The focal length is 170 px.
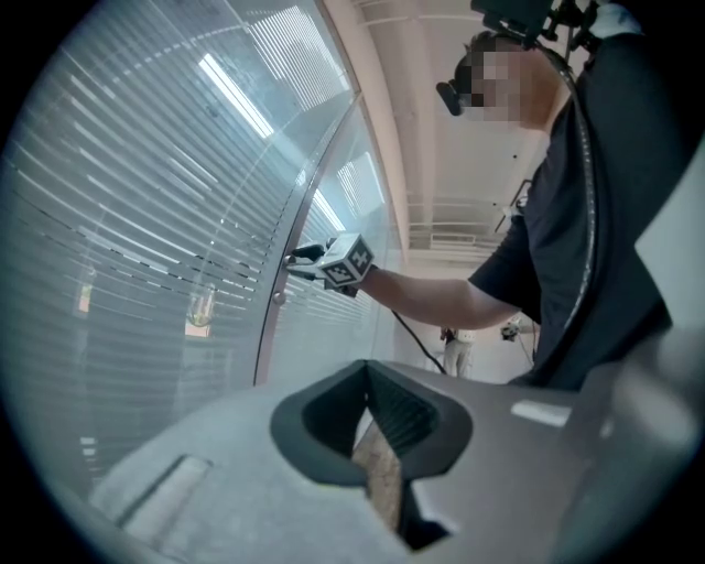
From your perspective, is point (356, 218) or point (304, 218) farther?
point (356, 218)

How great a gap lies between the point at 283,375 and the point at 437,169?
2.909 m

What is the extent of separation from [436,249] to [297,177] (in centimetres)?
328.7

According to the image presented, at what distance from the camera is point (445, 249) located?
10.126 ft

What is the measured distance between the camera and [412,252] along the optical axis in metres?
3.408

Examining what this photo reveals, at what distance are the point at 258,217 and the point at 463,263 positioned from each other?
12.621ft

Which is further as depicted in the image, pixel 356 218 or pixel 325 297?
pixel 356 218

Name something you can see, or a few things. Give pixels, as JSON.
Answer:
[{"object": "blinds", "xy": [133, 221]}, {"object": "person", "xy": [626, 220]}]

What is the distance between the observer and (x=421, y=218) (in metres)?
3.180

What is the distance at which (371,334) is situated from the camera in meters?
1.259

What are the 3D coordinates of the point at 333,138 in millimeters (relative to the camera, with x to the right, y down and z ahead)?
(-101, -602, 581)

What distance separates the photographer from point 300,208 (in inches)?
18.27

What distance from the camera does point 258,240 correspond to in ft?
1.159

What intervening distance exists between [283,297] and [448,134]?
2.577 metres

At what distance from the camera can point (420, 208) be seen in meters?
2.930

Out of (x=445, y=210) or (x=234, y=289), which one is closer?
(x=234, y=289)

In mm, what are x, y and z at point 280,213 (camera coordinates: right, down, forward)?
(-205, -177, 406)

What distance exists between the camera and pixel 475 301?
11.85 inches
